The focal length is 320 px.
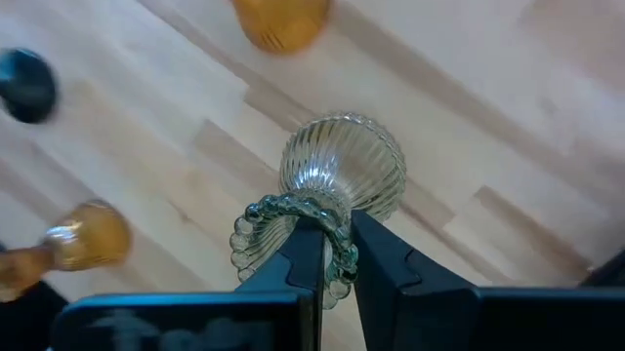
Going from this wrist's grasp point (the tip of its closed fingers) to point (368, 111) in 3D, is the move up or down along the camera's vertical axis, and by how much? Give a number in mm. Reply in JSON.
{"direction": "up", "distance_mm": 65}

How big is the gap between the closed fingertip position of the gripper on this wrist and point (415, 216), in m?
0.149

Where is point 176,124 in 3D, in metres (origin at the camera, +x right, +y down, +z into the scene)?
(-0.117, -0.044, 0.276)

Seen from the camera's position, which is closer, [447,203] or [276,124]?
[447,203]

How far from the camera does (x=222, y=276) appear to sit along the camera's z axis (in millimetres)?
297

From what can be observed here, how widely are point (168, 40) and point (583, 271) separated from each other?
1.180 ft

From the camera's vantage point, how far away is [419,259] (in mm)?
71

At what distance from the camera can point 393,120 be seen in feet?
0.756

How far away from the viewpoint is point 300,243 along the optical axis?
0.079 m

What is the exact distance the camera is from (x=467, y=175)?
226mm

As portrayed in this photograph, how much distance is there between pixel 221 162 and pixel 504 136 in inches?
8.55

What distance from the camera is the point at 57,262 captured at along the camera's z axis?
270mm

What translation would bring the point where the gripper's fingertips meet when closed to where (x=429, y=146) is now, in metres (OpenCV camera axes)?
(0.074, -0.039, 0.119)

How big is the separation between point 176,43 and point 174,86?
0.035 m

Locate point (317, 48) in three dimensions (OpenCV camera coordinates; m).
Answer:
(0.005, -0.093, 0.233)

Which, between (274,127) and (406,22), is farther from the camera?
(274,127)

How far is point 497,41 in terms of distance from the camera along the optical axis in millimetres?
204

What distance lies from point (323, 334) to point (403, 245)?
0.788 ft

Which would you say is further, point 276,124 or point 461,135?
point 276,124

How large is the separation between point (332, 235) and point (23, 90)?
34.5cm

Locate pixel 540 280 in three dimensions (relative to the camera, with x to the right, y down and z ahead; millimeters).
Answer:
(167, 77, 228)

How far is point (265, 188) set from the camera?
0.267 meters

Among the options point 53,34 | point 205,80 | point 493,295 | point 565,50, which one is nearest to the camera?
point 493,295

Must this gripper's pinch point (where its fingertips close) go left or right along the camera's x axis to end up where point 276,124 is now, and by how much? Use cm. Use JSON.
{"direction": "left", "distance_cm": 3.8}

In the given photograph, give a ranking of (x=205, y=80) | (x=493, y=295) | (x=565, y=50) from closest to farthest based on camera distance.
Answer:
(x=493, y=295) < (x=565, y=50) < (x=205, y=80)

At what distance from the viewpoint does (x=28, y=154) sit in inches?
12.81

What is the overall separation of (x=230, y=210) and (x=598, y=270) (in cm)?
27.8
